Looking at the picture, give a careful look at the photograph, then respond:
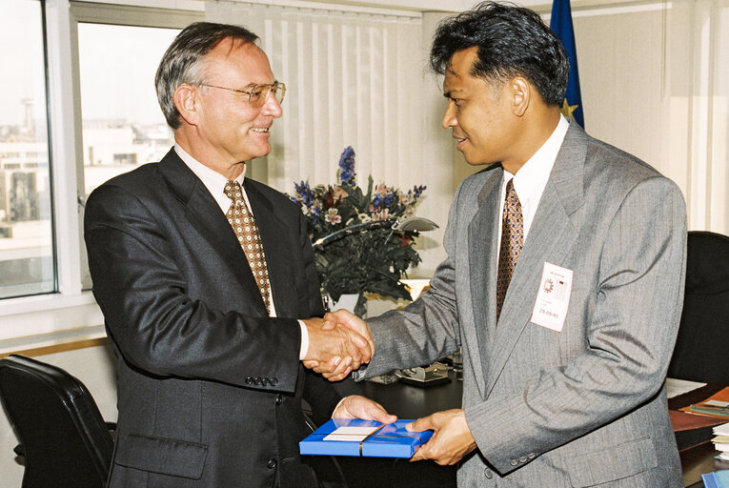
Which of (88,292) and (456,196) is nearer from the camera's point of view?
(456,196)

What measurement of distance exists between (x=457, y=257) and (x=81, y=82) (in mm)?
2941

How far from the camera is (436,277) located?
2303 millimetres

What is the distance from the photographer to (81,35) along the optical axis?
413 cm

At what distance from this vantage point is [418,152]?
5.34 meters

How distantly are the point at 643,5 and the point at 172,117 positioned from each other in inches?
154

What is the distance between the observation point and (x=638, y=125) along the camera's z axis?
16.6ft

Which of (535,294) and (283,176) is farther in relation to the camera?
(283,176)

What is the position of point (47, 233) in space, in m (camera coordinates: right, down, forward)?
(-1.70, -0.06, 4.16)

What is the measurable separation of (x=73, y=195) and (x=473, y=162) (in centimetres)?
280

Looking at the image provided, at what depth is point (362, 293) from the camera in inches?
124

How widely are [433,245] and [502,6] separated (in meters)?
3.59

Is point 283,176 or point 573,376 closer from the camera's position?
point 573,376

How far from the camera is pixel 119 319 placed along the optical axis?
176cm

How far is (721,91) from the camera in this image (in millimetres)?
4691

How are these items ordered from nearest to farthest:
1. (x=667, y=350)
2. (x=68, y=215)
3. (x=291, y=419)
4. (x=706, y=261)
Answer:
1. (x=667, y=350)
2. (x=291, y=419)
3. (x=706, y=261)
4. (x=68, y=215)

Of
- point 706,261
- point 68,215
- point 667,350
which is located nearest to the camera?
point 667,350

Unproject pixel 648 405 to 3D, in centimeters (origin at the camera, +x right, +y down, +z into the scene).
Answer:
(62, 35, 171)

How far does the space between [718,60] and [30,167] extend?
3.97 meters

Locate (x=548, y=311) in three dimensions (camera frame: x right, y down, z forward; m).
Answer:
(0.40, 0.15, 1.69)

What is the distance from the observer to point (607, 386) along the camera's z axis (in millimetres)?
1610

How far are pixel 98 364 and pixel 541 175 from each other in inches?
109

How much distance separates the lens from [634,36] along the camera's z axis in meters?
5.01
